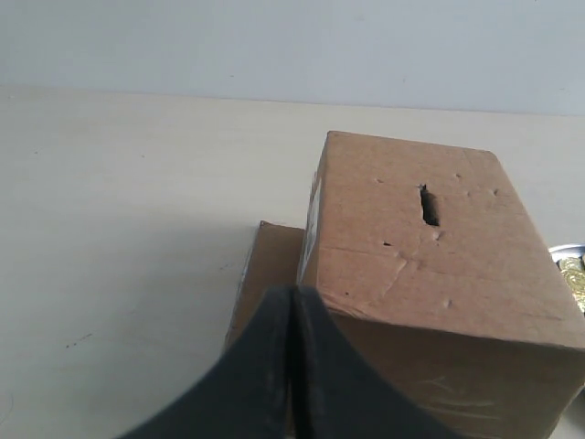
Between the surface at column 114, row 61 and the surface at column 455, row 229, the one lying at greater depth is the surface at column 114, row 61.
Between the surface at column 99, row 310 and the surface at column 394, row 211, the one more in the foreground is the surface at column 394, row 211.
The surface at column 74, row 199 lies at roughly 17.4in from the camera.
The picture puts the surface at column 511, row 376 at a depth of 8.6in.
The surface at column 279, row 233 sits 16.6in from the camera.
